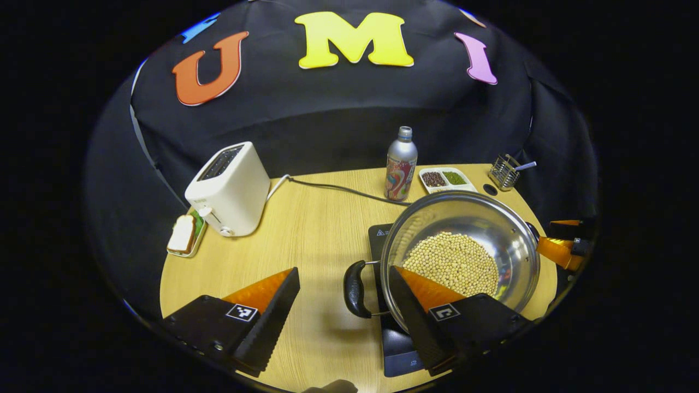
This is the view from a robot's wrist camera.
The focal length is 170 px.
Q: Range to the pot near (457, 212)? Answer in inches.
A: 9.3 inches from the camera.
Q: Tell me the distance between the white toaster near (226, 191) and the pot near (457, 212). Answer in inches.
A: ~15.3 inches
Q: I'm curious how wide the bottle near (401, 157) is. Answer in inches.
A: I'd put it at 2.3 inches.
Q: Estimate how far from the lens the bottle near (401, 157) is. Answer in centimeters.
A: The bottle near (401, 157) sits about 30.5 centimeters away.
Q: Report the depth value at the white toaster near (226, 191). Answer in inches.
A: 10.1 inches, roughly.
